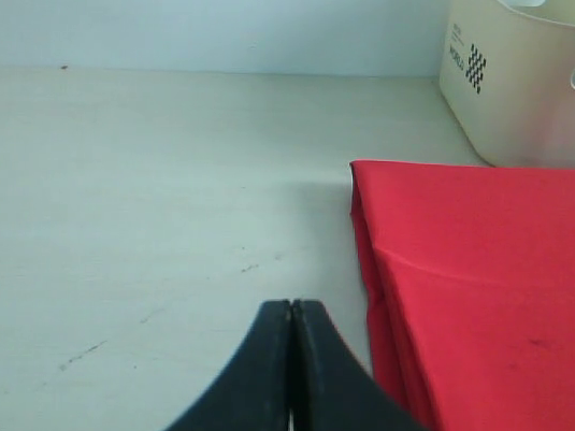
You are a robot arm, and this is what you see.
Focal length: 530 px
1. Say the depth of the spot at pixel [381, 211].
Around 36.7 centimetres.
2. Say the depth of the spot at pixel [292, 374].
Around 9.9 centimetres.
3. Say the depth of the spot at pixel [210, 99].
Around 57.8 centimetres.
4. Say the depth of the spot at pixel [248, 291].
Around 34.9 centimetres.
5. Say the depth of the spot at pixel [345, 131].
Around 52.9 centimetres.
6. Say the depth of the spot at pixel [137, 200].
Around 42.6 centimetres.
